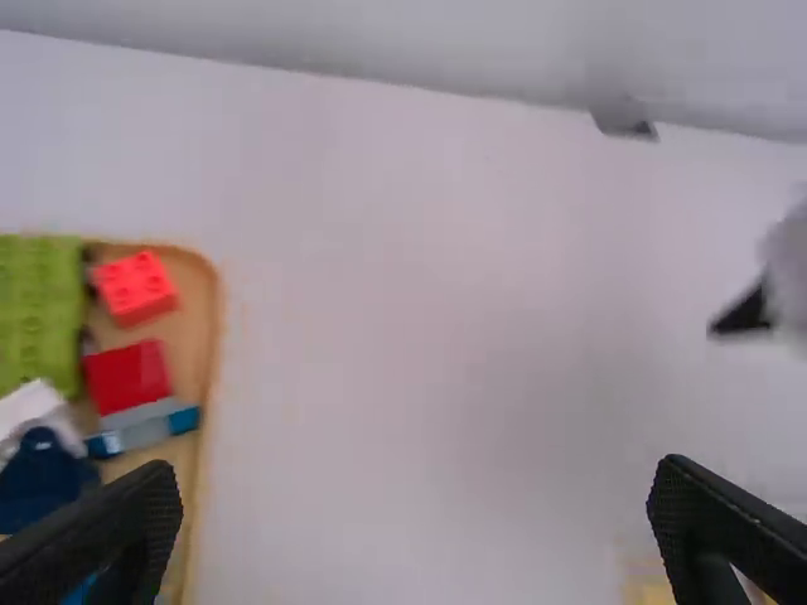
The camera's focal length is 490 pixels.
what sideways move puts the gripper in line with the pinkish-red block @ 139,293 (meters)?
0.147 m to the left

Is the pinkish-red block @ 139,293 still farther away than 0.2 m along the line the tool tip is pointing? Reply YES or NO.
NO

